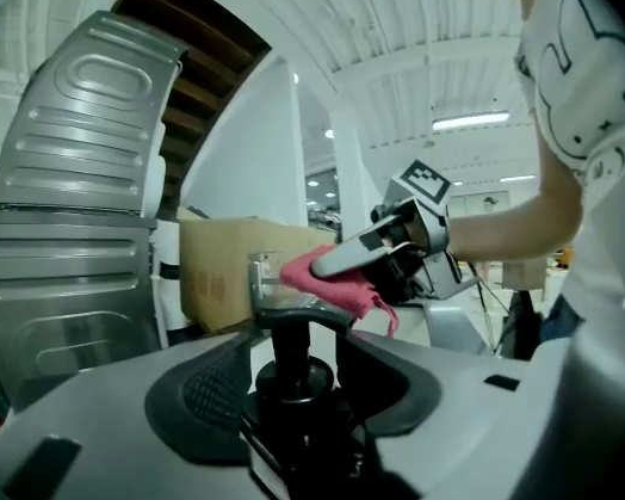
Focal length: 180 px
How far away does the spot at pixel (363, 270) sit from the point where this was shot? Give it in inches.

The depth is 7.8 in.

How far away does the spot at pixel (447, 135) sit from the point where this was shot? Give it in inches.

The depth is 94.7 in.

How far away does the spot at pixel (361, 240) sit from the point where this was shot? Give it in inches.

The depth is 6.8 in.

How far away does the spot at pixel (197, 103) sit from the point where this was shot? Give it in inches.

The depth is 43.9 in.

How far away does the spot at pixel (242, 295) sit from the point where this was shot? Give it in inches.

The depth is 19.8 in.

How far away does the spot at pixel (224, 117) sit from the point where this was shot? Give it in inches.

The depth is 55.1 in.

